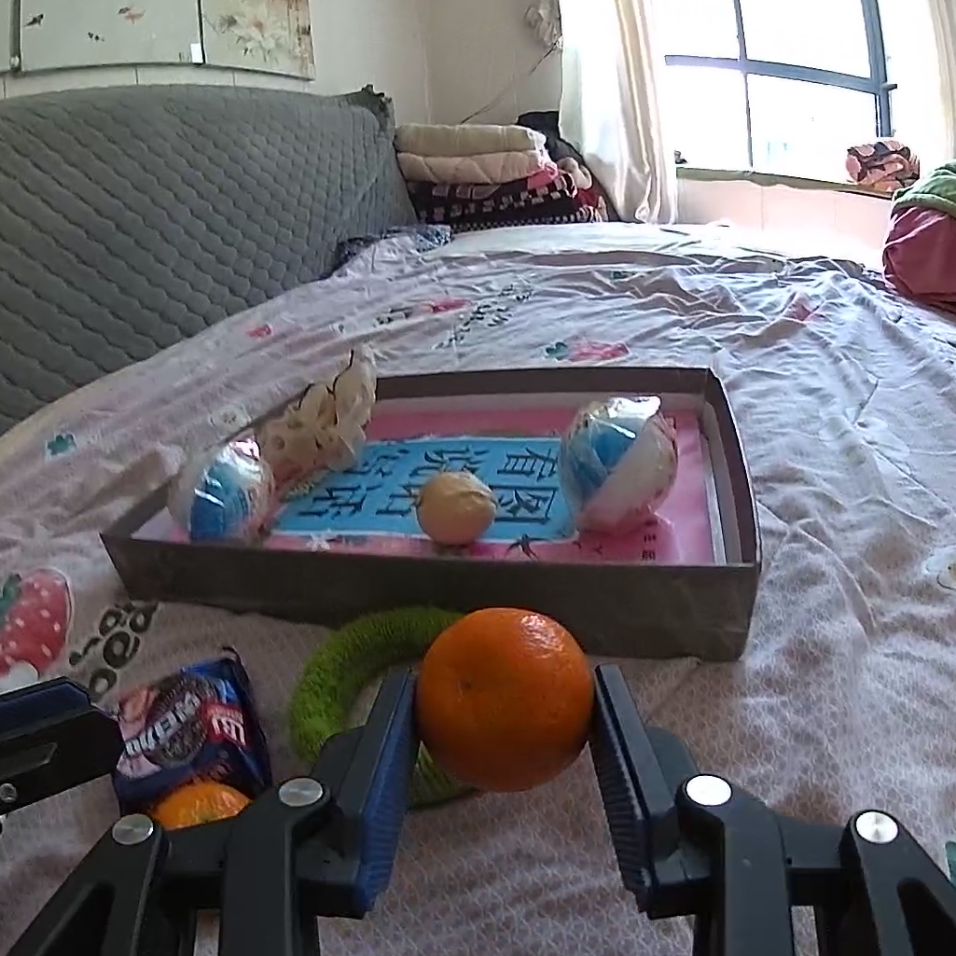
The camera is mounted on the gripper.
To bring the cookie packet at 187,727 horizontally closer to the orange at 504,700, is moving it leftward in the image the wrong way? yes
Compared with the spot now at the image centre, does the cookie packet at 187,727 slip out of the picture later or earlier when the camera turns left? later
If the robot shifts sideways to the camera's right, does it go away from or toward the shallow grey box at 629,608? toward
